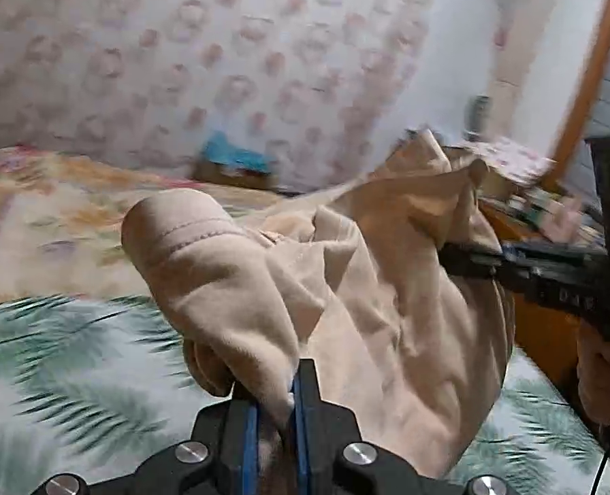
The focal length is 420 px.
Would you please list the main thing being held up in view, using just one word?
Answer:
Cloth
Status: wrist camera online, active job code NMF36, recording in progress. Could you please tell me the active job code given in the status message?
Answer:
The active job code is NMF36.
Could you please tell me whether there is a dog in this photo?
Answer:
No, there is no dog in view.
Distance between the palm-leaf printed bedspread located at <70, 391> and the point at <559, 15> please
Tell me briefly.
Answer:
About 2.59 m, straight-line.
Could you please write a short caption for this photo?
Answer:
Two black grippers hold up a piece of fabric in a bedroom.
I'm trying to figure out if the point at <1, 39> or the point at <466, 139> is closer to the camera. Which? Answer in a sentence.
Answer:
The point at <1, 39> is the nearer one.
